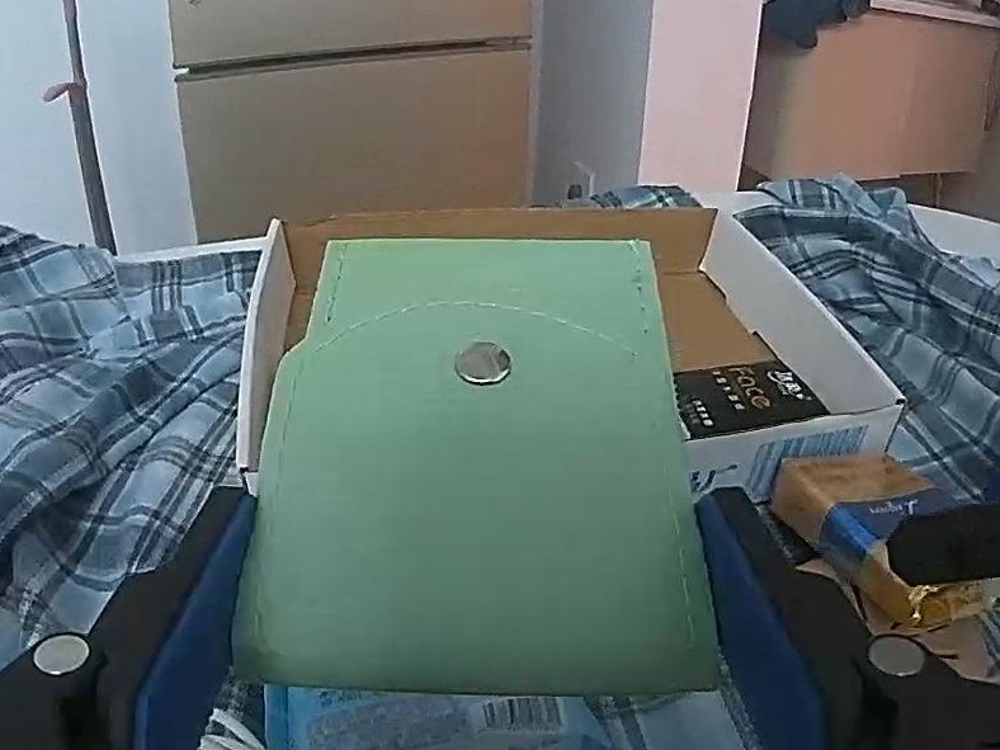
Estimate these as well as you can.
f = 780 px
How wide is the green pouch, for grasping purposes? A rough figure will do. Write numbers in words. three inches
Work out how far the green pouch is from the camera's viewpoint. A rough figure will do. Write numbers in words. four inches
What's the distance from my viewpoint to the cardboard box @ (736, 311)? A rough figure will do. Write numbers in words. sixteen inches
